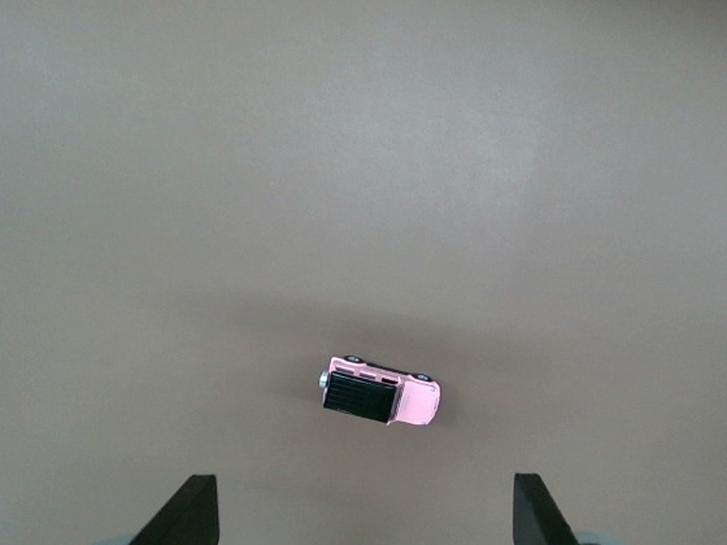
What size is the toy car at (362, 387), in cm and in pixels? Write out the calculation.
Real span: about 12.8 cm
Edges: (321, 377), (436, 406)
Span in pixels = sqrt((436 - 321)^2 + (406 - 377)^2) = 119 px
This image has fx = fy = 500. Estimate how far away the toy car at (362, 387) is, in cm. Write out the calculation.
Distance = focal length * real span / span in pixels = 500 * 12.8 / 119 = 53.8 cm
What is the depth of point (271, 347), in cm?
57.7
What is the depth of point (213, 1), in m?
0.522
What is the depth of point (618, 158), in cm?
53.1
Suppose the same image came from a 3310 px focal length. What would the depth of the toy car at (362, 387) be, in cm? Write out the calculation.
Distance = focal length * real span / span in pixels = 3310 * 12.8 / 119 = 356.0 cm
